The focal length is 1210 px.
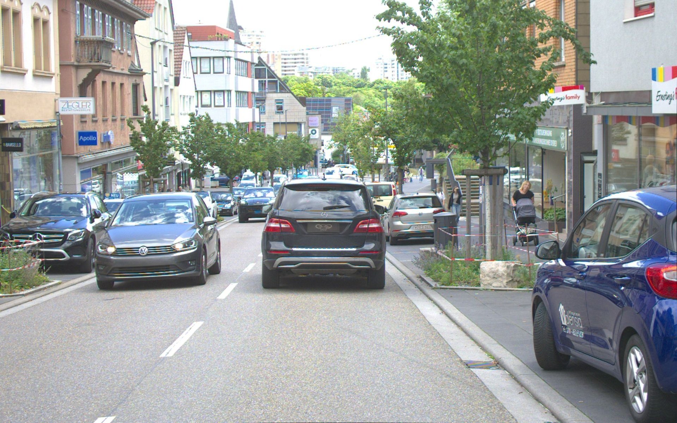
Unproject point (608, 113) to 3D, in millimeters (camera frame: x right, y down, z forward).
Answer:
(5682, -1938, 25199)

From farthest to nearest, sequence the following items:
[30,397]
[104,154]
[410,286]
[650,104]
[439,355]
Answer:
[104,154] > [650,104] > [410,286] > [439,355] > [30,397]

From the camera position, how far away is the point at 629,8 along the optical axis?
2491 cm

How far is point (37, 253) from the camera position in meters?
20.8

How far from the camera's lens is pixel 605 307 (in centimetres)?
839

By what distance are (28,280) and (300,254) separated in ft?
15.8

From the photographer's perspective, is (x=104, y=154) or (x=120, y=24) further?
(x=120, y=24)

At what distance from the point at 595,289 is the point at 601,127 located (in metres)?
22.4

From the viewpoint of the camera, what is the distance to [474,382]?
31.4 ft

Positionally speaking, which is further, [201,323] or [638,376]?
[201,323]

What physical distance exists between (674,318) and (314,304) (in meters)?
9.40

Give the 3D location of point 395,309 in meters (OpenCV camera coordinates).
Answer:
(0.76, 1.32, 15.69)

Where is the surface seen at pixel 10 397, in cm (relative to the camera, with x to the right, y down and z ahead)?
(-244, 142, 907)

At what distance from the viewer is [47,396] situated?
9.08 metres

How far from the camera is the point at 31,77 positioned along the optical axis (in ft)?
123

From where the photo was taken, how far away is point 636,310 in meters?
7.61

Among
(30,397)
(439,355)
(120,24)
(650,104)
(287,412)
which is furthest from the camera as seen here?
(120,24)

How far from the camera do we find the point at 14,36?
3638cm

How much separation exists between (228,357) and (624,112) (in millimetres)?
15113

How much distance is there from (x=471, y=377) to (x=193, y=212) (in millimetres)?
12470

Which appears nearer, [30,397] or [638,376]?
[638,376]

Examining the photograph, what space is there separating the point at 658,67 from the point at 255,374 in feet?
51.3

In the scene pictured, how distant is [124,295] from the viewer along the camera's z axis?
1820cm
